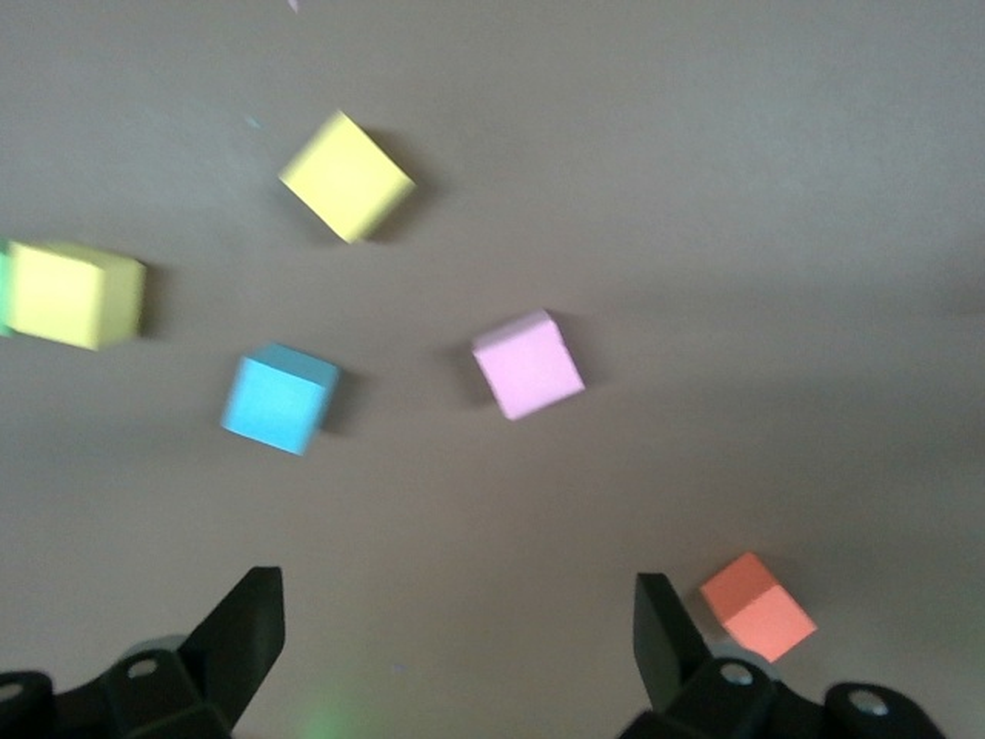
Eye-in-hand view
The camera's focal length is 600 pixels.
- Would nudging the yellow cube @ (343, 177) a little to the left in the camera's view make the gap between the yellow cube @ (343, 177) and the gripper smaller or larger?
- larger
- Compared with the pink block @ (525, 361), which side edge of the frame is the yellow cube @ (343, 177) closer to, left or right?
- left
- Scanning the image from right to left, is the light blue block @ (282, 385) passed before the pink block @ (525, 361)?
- no
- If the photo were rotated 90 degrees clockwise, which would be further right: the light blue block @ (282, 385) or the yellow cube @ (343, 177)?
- the yellow cube
